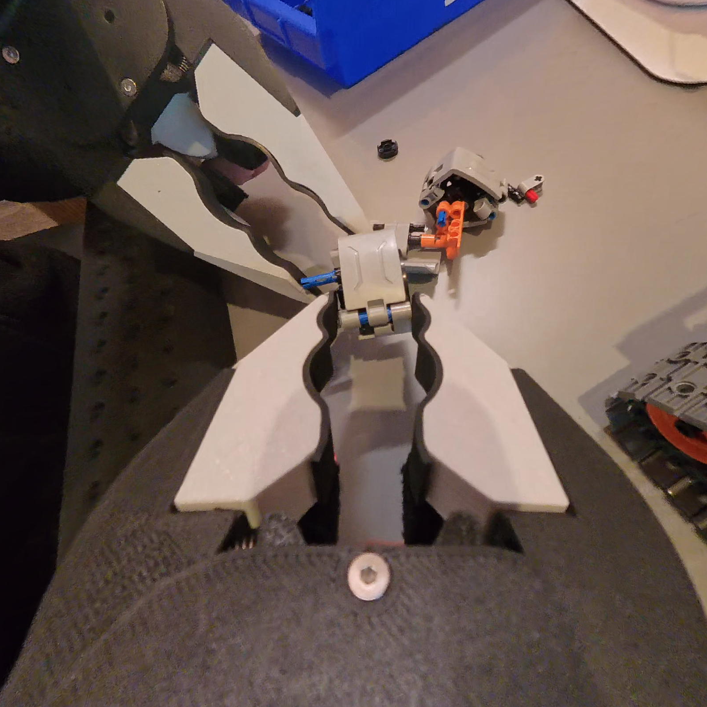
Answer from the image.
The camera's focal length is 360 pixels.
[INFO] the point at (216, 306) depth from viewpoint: 23 cm.
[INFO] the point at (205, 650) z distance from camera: 5 cm.
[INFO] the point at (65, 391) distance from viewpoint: 23 cm.
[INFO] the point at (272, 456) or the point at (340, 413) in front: The point at (272, 456).
